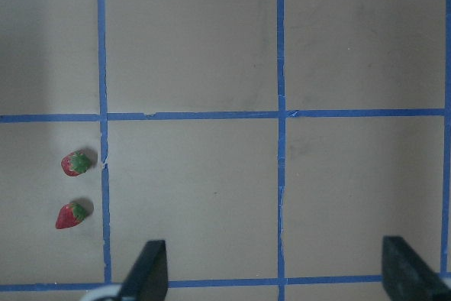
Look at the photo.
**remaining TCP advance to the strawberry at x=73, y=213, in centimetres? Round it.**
30

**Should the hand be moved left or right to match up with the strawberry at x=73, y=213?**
left

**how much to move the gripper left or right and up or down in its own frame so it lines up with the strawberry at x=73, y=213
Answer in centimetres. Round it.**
left: 24; down: 10

